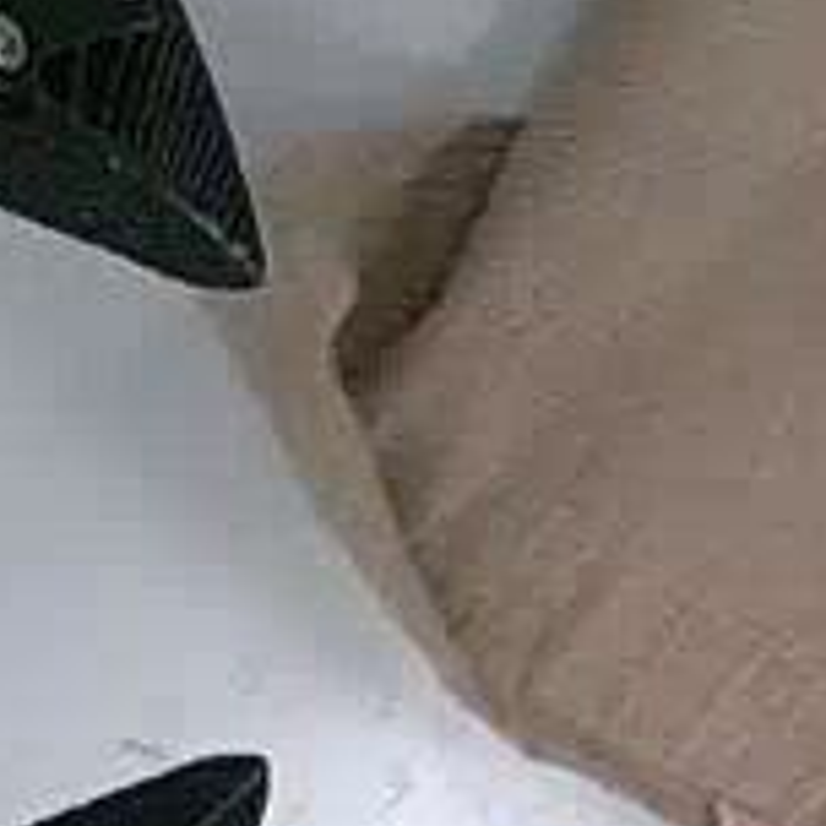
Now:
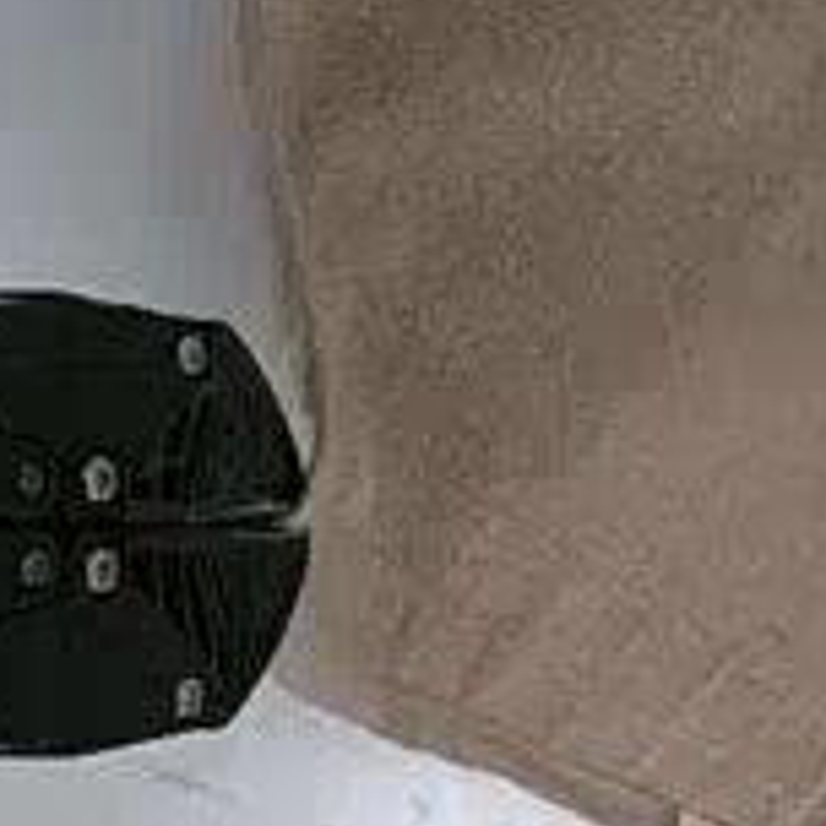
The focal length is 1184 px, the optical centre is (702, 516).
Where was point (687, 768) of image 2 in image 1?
[723, 756]
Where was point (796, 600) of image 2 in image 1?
[815, 586]
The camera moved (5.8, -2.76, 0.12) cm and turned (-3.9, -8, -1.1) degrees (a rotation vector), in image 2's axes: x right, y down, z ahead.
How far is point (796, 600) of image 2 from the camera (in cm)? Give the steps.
Match in image 1: (815, 586)
Lens distortion: small
Without the rotation = (815, 586) rotated by (3.9, 8, 1.1) degrees = (984, 510)
Shift in x = 984 - 796 = 188 px
Pixels from centre = 984 - 702 = 282 px
Depth = (focal length * move right - pixels from centre * move ahead) / shift = (1184 * 5.8 - 282 * 0.12) / 188 = (6867.2 - 33.84) / 188 = 6833.36 / 188 = 36.3 cm
